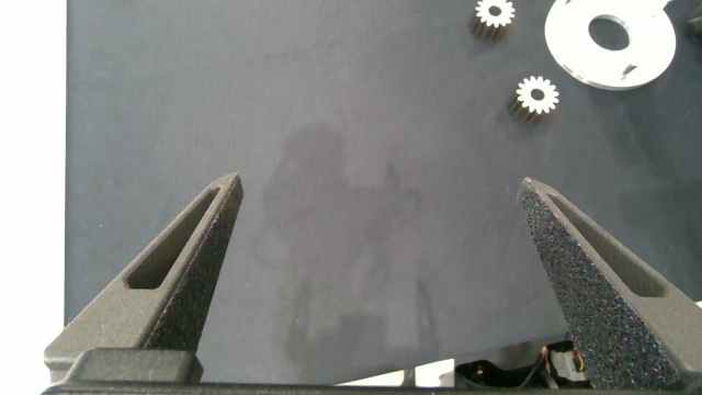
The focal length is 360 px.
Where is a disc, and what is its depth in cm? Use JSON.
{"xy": [570, 44], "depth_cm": 39.4}
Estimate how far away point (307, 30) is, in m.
0.41
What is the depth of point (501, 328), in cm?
32.3
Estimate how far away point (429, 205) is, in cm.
35.3
